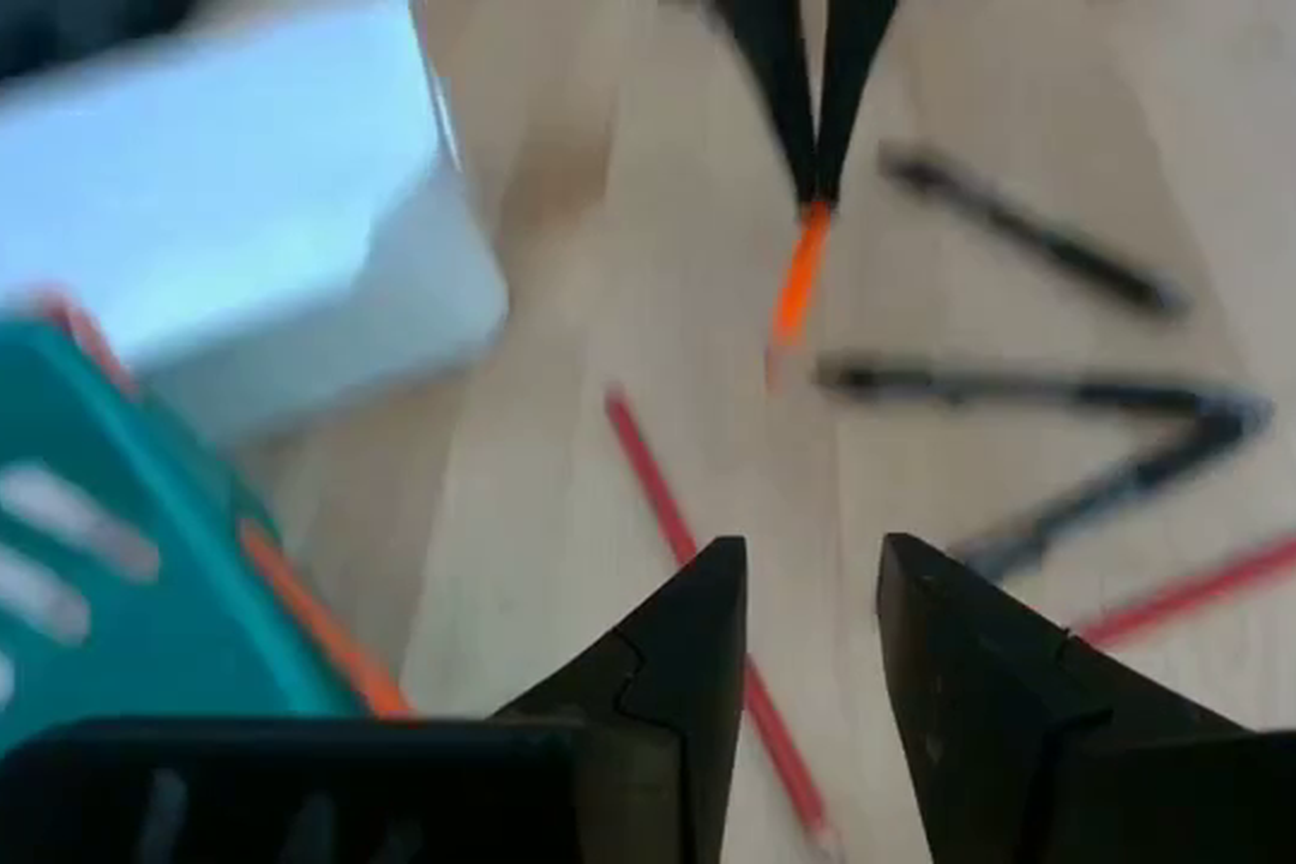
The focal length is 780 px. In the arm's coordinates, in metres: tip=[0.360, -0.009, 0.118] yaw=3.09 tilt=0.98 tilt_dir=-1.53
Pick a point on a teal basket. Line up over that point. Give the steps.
Teal basket: at (140, 622)
Going straight down, the gripper lands at: (843, 778)
Gap right in the image ≈ -0.234 m
Gap up in the image ≈ 0.055 m
Image right, in the arm's axes = (cos(yaw), sin(yaw)) = (cos(3.09), sin(3.09)) = (-0.999, 0.052)
Image up, in the arm's axes = (-sin(yaw), cos(yaw)) = (-0.052, -0.999)
Move = gap right × image right + gap up × image up = -0.234 × (-0.999, 0.052) + 0.055 × (-0.052, -0.999) = (0.231, -0.067) m
Target = tip + move = (0.360, -0.009) + (0.231, -0.067) = (0.591, -0.076) m
Length of the move = √(0.231² + (-0.067)²) = 0.241 m
Lined up to begin with (within 0.02 m)? 0.241 ≥ 0.02, so no
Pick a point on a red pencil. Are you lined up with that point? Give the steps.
Red pencil: at (786, 754)
Going straight down, the gripper lands at: (843, 778)
Gap right in the image ≈ -0.015 m
Gap up in the image ≈ 0.006 m
Image right, in the arm's axes = (cos(yaw), sin(yaw)) = (cos(3.09), sin(3.09)) = (-0.999, 0.052)
Image up, in the arm's axes = (-sin(yaw), cos(yaw)) = (-0.052, -0.999)
Move = gap right × image right + gap up × image up = -0.015 × (-0.999, 0.052) + 0.006 × (-0.052, -0.999) = (0.015, -0.007) m
Target = tip + move = (0.360, -0.009) + (0.015, -0.007) = (0.375, -0.016) m
Length of the move = √(0.015² + (-0.007)²) = 0.017 m
Lined up (within 0.02 m)? 0.017 < 0.02, so yes
